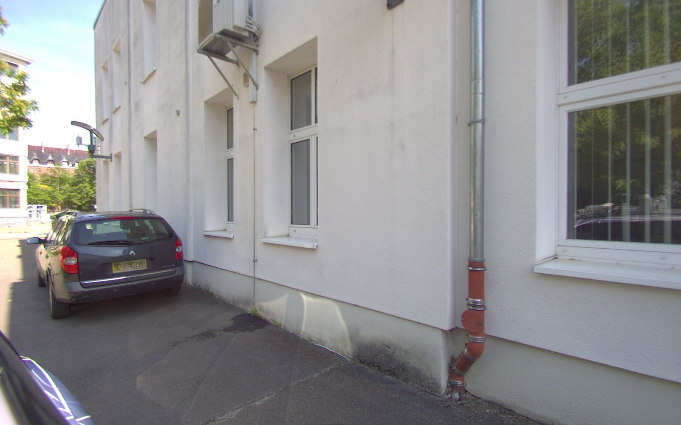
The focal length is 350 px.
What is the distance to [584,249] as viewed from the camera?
2541 mm

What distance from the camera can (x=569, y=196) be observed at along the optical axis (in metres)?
2.54

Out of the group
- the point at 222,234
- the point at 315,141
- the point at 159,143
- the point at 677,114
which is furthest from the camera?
the point at 159,143

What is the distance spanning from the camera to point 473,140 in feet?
9.02

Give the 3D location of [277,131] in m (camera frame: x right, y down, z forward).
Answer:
(-0.79, -1.06, 4.85)

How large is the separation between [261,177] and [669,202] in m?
4.01

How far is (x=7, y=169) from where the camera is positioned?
44.3 meters

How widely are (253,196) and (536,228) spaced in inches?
137

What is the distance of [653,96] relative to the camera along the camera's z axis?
2.46 m

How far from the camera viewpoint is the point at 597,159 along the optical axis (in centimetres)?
270

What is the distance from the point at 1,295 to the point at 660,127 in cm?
930

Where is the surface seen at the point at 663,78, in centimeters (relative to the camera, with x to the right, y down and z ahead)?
(206, -81, 222)

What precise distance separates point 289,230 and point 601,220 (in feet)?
11.5

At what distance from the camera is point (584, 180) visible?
2607mm

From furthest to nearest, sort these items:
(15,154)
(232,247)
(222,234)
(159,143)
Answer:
1. (15,154)
2. (159,143)
3. (222,234)
4. (232,247)

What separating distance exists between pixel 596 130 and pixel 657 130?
15.7 inches

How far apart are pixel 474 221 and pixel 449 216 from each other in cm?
21

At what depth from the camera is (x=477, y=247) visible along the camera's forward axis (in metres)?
2.56

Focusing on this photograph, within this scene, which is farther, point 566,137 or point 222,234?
point 222,234

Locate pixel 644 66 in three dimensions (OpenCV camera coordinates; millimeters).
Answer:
(1987, -909, 2275)

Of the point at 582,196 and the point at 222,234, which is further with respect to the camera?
the point at 222,234

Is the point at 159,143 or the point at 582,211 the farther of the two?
the point at 159,143

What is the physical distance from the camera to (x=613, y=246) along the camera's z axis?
7.88 feet
